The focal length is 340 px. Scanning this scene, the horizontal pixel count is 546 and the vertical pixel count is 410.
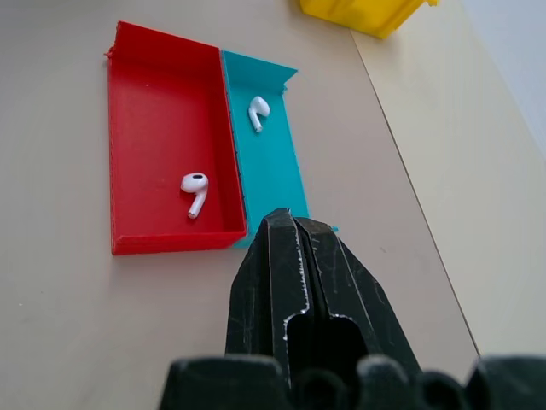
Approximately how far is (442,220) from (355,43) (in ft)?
0.772

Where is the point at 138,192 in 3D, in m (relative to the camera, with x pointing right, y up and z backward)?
(-0.082, 0.007, -0.209)

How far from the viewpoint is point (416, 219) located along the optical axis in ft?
1.125

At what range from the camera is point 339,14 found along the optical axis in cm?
38.3

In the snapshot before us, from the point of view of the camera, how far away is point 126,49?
9.01 inches

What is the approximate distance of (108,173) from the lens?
20.9 centimetres

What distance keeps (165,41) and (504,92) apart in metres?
0.621

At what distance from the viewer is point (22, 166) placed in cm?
18.7

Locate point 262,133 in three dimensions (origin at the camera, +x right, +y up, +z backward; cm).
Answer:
(-0.7, 5.8, -27.9)

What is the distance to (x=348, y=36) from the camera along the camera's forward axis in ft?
1.349

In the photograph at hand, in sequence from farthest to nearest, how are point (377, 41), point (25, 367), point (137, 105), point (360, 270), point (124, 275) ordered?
point (377, 41)
point (137, 105)
point (124, 275)
point (25, 367)
point (360, 270)

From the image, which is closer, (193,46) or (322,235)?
(322,235)

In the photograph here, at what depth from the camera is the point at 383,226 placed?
1.031 feet

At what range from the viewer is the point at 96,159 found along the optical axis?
0.208 m

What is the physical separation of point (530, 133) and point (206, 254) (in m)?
0.631

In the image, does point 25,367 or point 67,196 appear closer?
point 25,367

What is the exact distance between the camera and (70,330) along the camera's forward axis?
0.170m

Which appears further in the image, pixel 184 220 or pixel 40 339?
pixel 184 220

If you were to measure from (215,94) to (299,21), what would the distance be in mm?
184

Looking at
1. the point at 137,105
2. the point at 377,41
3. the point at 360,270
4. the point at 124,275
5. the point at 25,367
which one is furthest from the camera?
the point at 377,41

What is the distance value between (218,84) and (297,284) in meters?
0.219

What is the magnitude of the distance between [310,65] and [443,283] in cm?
25.6

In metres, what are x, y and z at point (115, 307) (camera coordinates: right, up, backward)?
(-0.084, -0.056, -0.183)
